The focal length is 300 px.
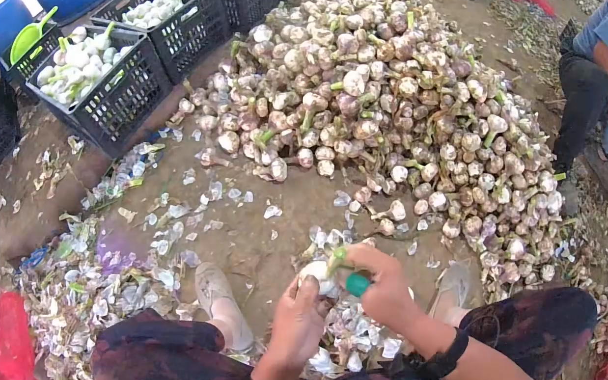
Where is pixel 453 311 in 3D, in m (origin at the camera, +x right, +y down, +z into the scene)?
(0.363, 0.290, 0.624)

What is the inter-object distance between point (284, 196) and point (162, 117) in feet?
1.691

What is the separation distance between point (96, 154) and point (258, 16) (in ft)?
2.418

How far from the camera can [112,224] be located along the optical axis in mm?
801

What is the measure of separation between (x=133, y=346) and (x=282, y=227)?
0.541 metres

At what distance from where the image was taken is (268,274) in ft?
2.423

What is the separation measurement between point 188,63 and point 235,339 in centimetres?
81.1

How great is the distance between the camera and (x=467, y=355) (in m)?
0.282

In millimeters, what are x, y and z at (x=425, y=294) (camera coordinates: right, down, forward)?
(325, 278, 728)

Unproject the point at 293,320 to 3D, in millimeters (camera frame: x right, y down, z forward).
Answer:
(-12, 154, 335)

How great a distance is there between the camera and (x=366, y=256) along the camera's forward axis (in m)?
0.333

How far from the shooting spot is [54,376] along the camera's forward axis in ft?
1.643

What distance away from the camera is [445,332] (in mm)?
297

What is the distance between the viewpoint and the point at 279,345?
32.7 cm

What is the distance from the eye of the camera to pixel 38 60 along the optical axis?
0.838m

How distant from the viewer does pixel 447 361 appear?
28.5 cm

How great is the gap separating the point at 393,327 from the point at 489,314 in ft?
1.091
